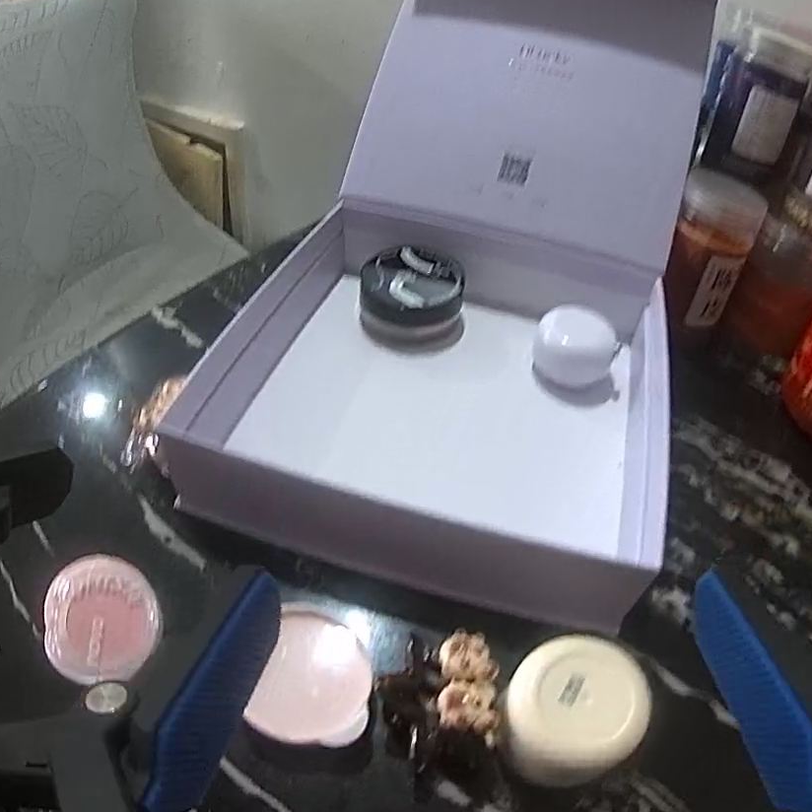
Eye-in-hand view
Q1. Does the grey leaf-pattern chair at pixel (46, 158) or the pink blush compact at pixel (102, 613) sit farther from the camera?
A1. Looking at the grey leaf-pattern chair at pixel (46, 158) and the pink blush compact at pixel (102, 613), the one further back is the grey leaf-pattern chair.

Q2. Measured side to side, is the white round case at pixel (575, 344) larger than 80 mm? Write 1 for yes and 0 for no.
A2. 0

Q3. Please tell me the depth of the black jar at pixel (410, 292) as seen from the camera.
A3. Measured from the camera, the black jar at pixel (410, 292) is 361 mm away.

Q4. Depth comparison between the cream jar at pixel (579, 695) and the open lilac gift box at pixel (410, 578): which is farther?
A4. Comparing the open lilac gift box at pixel (410, 578) and the cream jar at pixel (579, 695), the more distant object is the open lilac gift box.

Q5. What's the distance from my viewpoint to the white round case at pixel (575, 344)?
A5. In this image, the depth of the white round case at pixel (575, 344) is roughly 347 mm.

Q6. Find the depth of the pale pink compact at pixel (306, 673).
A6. Along the camera's viewing axis, the pale pink compact at pixel (306, 673) is 211 mm out.

